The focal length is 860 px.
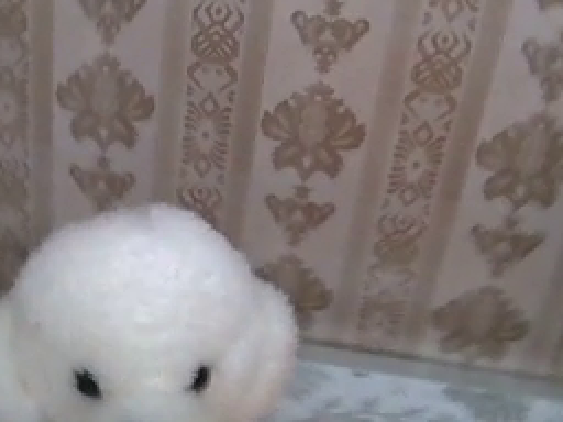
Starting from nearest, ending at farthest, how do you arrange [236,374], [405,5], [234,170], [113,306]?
[113,306] → [236,374] → [405,5] → [234,170]

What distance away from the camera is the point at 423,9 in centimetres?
53.2

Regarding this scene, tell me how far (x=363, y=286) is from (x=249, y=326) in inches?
10.69

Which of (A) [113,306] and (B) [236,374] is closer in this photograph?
(A) [113,306]

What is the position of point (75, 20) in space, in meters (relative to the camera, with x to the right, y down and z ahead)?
(-0.135, -0.125, 0.543)

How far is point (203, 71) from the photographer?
1.835 feet

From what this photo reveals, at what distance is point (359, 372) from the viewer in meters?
0.625

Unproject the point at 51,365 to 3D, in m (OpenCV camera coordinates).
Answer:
(-0.097, 0.065, 0.357)

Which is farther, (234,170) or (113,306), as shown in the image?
(234,170)

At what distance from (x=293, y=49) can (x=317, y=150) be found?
7.4cm

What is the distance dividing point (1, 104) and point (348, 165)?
244mm

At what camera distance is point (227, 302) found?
14.47 inches

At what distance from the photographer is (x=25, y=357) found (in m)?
0.364

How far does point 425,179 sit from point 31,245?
293 millimetres

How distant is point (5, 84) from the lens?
57.0 cm

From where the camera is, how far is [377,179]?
596 millimetres

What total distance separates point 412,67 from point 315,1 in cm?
7.5

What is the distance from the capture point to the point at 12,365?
1.221 ft

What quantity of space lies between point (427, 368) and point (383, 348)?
3.6 cm

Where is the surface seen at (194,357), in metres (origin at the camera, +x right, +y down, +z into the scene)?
(-0.036, 0.059, 0.354)

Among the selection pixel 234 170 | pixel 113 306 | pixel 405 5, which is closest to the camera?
pixel 113 306

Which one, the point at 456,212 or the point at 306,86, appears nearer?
the point at 306,86

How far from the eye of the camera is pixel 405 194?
60.1 cm
